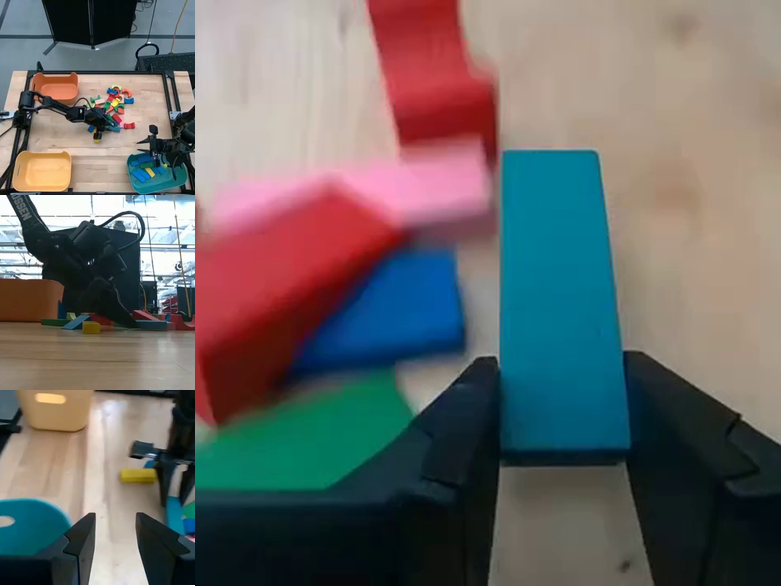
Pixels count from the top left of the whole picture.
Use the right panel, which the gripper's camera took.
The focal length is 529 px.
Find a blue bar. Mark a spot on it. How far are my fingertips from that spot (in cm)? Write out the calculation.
Where the fingertips would meet: at (552, 390), depth ≈ 11.0 cm
Blue bar: at (558, 293), depth ≈ 10.9 cm
Forward = object depth − fingertip depth = 10.9 − 11.0 = -0.1 cm
Right of the fingertips ≈ 0.1 cm
Down from the fingertips ≈ -2.0 cm
Distance = √(forward² + right² + down²) = √((-0.1)² + 0.1² + (-2.0)²) = 2.0 cm
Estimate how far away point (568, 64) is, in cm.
19.7
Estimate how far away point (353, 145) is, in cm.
17.5
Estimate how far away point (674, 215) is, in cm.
15.9
